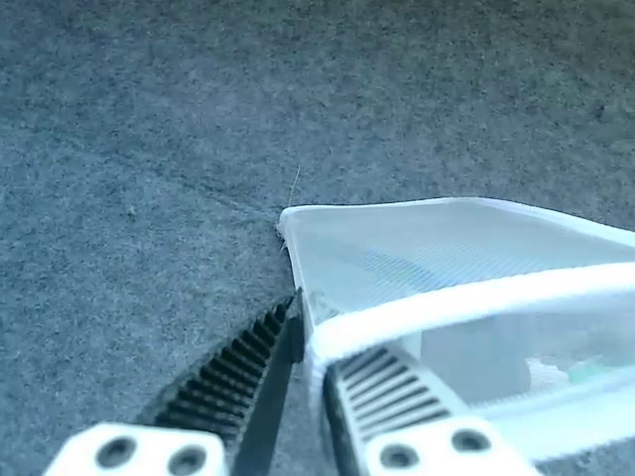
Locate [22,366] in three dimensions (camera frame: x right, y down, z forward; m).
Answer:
(-0.176, 0.077, 0.268)

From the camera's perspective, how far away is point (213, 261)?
0.29 metres

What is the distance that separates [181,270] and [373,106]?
0.18 m

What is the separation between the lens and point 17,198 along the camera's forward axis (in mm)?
297

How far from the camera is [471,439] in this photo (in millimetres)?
76

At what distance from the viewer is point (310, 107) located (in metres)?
0.32

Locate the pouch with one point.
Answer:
(446, 259)

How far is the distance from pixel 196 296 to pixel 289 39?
0.20 metres

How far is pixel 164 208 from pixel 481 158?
22.1 centimetres

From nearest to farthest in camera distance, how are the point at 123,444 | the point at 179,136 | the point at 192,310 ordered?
the point at 123,444, the point at 192,310, the point at 179,136

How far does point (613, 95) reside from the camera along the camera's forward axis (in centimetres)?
33.4

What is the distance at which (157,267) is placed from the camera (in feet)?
0.94

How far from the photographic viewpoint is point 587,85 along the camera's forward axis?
33.6 cm

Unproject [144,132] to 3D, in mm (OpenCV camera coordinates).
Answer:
(-120, -73, 314)

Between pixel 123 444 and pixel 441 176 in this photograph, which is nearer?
pixel 123 444

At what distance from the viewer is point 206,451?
73mm

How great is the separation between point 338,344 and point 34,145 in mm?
301

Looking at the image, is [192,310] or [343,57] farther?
[343,57]
